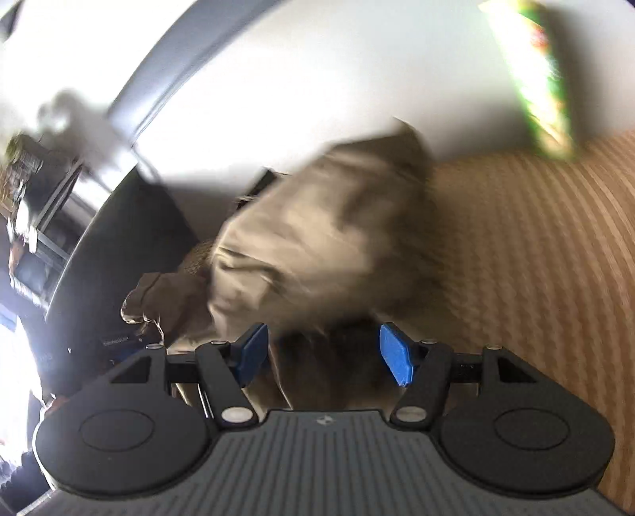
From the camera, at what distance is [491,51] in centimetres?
25.0

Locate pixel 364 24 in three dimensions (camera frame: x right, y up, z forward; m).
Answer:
(0.051, 0.324, 0.279)

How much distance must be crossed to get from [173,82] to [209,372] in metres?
0.54

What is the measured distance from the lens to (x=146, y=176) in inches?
23.24

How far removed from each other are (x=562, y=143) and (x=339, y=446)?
0.38m

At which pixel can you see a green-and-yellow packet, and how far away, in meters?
[532, 79], 0.223 meters

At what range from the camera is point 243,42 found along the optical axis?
326 millimetres

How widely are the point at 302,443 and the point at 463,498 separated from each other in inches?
1.27

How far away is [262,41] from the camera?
32.3 centimetres

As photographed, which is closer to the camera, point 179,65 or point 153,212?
point 179,65

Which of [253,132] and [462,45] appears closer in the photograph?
[462,45]

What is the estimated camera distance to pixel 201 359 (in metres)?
0.08

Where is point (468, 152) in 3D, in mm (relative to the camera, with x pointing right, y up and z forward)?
(210, 178, 370)

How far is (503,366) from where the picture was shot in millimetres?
79

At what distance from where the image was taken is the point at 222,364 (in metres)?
0.08

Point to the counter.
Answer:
(536, 258)

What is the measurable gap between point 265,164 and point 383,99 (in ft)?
0.76

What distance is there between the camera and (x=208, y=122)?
444 millimetres

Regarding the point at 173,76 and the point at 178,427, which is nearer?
the point at 178,427
